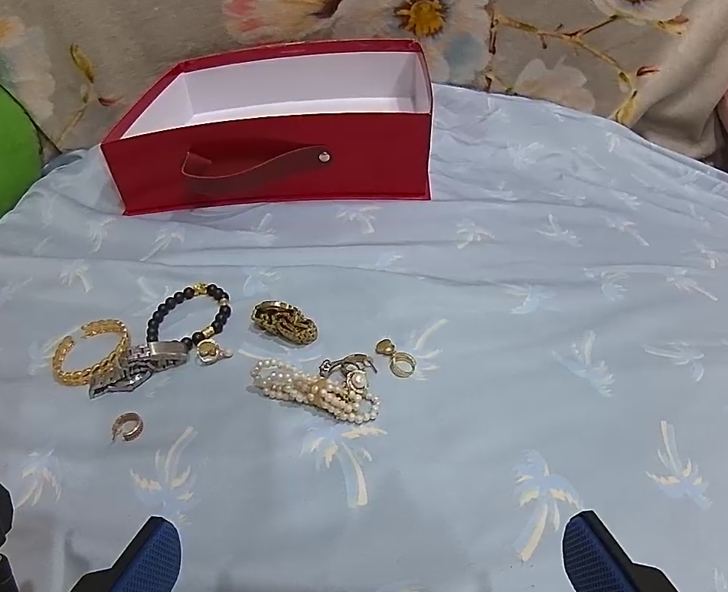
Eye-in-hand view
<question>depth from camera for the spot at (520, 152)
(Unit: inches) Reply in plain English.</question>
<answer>The spot at (520, 152) has a depth from the camera of 21.2 in.</answer>
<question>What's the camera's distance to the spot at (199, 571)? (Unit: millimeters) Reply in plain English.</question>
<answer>Seen from the camera, the spot at (199, 571) lies at a depth of 168 mm.</answer>
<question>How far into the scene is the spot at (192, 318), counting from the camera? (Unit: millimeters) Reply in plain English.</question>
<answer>The spot at (192, 318) has a depth from the camera of 309 mm.</answer>
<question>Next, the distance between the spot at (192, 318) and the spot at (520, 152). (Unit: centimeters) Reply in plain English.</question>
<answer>The straight-line distance between the spot at (192, 318) and the spot at (520, 152) is 42.5 cm.</answer>
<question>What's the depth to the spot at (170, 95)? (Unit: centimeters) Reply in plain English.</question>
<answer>Along the camera's viewing axis, the spot at (170, 95) is 55.9 cm out.</answer>
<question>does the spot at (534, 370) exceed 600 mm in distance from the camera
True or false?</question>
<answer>False</answer>
